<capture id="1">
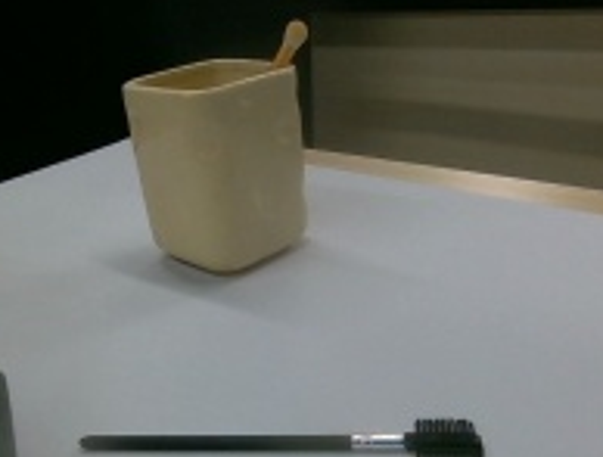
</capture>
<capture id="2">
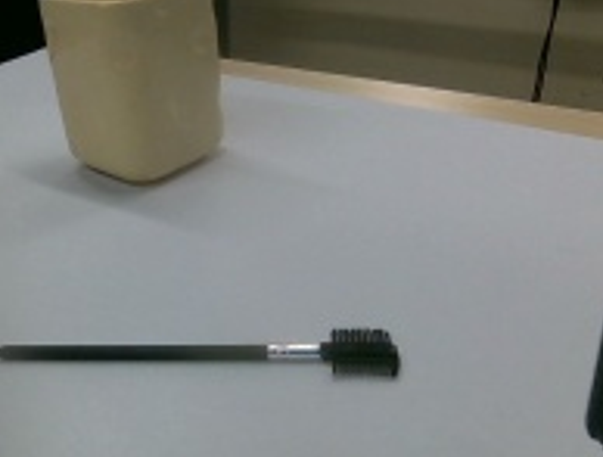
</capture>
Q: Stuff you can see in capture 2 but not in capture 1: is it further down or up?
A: Down.
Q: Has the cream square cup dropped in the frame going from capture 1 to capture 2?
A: No.
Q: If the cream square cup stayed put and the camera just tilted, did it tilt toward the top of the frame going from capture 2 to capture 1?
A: Yes.
